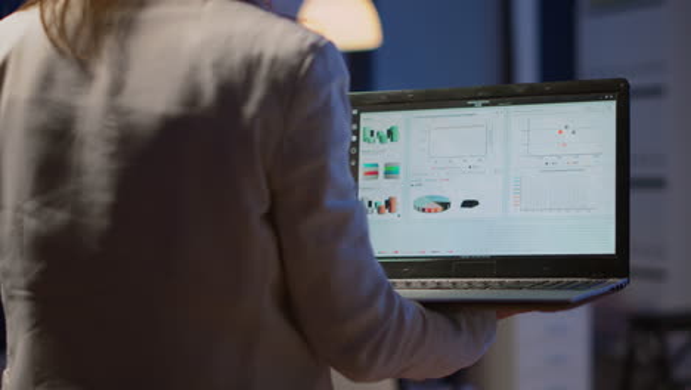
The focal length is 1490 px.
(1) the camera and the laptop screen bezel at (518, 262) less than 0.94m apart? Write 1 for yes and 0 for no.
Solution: 0
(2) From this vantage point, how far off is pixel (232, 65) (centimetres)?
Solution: The camera is 150.6cm from pixel (232, 65).
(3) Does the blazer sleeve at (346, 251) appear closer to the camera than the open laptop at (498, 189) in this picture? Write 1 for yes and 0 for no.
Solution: 1
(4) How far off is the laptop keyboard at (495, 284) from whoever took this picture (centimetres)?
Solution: Around 189.7cm.
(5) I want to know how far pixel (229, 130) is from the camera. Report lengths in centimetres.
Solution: That's 149.8cm.
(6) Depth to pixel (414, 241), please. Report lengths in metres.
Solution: Roughly 1.986m.
